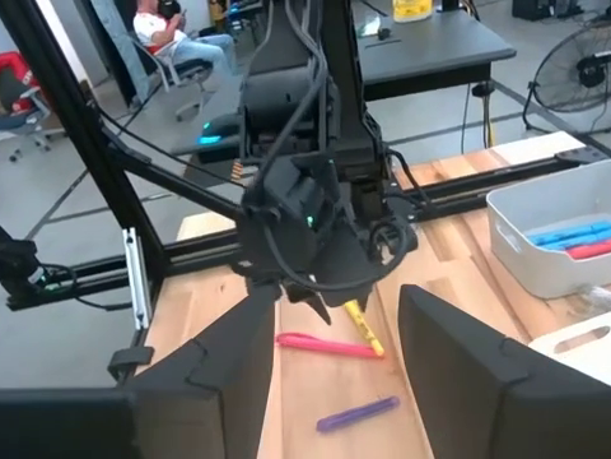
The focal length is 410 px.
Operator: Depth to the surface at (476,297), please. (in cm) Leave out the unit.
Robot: 51.7
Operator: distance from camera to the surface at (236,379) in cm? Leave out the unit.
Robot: 6.2
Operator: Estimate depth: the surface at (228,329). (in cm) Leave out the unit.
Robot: 7.7
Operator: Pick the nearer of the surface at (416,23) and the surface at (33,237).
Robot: surface at (416,23)
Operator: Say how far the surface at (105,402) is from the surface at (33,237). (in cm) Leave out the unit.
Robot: 333.8
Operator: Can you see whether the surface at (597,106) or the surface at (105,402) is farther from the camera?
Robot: surface at (597,106)
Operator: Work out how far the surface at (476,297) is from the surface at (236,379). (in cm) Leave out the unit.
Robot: 51.1
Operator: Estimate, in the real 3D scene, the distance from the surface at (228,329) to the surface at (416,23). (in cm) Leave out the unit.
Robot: 125.8
